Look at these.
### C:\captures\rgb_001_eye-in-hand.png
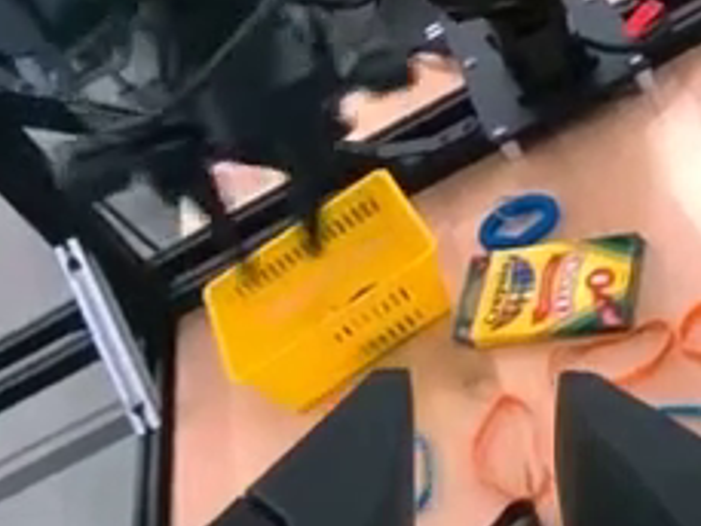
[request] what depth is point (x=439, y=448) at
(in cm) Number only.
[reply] 57.2
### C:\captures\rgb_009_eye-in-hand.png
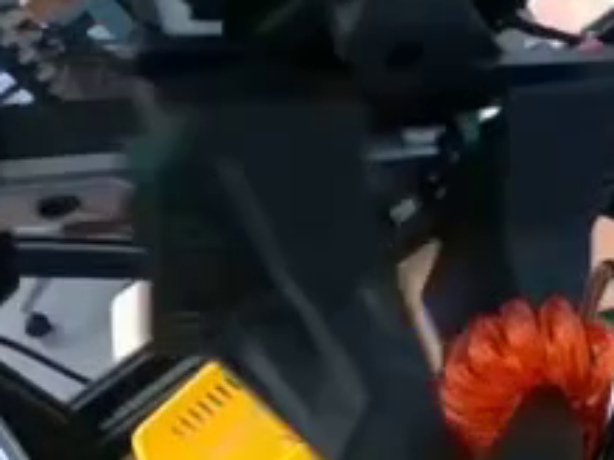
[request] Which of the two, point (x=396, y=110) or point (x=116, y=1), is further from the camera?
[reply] point (x=116, y=1)
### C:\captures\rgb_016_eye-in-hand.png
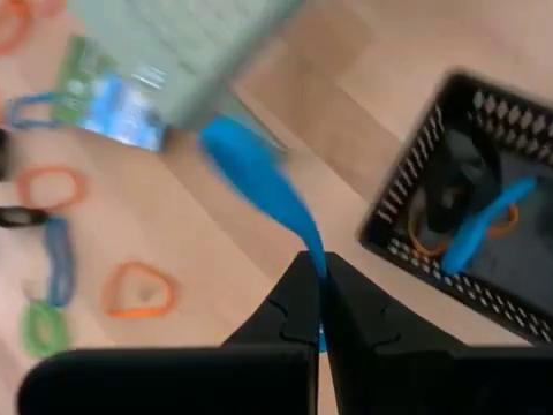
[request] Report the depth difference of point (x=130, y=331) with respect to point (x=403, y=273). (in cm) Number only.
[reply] 6.3
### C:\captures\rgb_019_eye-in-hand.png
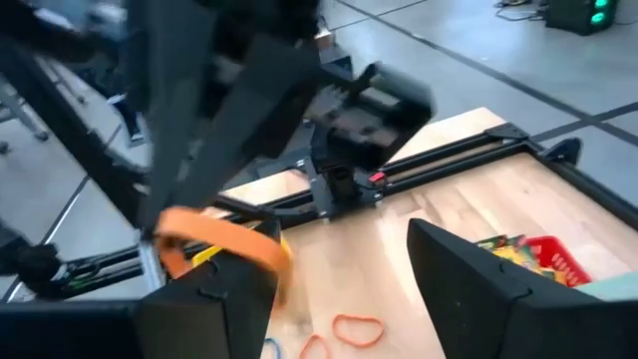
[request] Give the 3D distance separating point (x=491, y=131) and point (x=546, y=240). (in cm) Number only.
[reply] 32.8
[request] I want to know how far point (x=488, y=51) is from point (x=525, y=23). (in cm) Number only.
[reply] 71.7
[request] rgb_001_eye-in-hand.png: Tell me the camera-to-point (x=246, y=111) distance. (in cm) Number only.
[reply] 45.2
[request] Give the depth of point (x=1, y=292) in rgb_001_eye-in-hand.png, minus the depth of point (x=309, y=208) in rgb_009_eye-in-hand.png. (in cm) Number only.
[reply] 268.2
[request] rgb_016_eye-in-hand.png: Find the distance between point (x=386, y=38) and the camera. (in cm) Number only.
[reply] 26.9
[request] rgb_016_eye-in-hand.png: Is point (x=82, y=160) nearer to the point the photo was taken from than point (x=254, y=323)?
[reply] nope
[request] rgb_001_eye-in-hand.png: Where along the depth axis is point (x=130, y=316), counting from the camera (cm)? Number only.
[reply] 77.8
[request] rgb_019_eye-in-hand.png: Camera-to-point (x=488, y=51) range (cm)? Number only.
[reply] 301.7
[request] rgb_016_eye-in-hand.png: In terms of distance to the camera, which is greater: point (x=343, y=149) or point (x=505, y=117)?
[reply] point (x=343, y=149)
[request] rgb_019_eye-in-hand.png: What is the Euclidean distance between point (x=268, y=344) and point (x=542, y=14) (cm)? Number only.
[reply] 417.2
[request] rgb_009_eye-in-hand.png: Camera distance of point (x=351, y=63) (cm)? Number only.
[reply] 14.9
